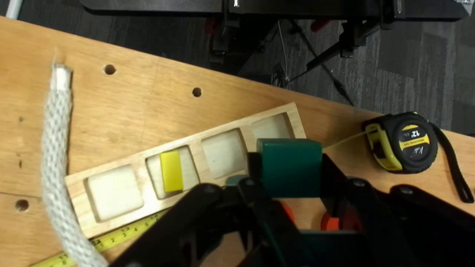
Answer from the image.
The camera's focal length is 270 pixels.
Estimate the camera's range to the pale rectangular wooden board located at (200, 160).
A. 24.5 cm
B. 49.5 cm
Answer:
A. 24.5 cm
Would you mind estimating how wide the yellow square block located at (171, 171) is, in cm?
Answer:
1.6 cm
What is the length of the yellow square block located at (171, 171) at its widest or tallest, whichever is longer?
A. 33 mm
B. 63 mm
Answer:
A. 33 mm
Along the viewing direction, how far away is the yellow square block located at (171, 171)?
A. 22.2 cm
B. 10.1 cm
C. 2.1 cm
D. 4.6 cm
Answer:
A. 22.2 cm
